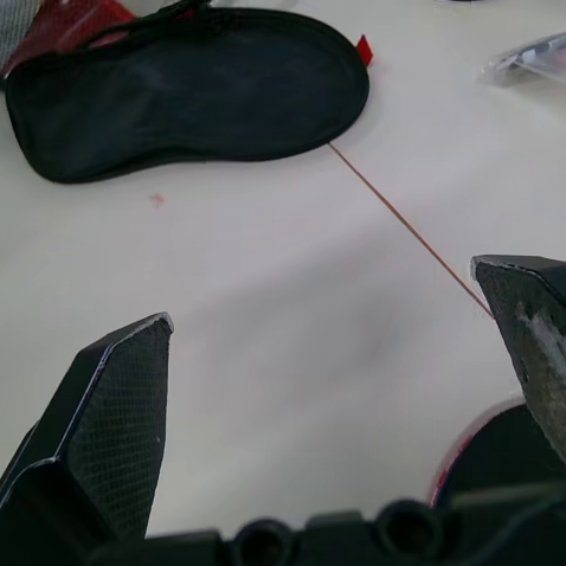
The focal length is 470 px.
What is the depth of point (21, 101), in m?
0.328
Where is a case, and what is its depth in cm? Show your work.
Pixel: (186, 98)
Endpoints: (6, 106), (363, 62)
Size in pixels = sqrt((363 - 6)^2 + (106 - 62)^2) = 360 px
True size: about 28.1 cm
Depth = focal length * true size / size in pixels = 470 * 28.1 / 360 = 36.7 cm
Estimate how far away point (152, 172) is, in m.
0.310
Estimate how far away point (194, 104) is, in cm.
35.1
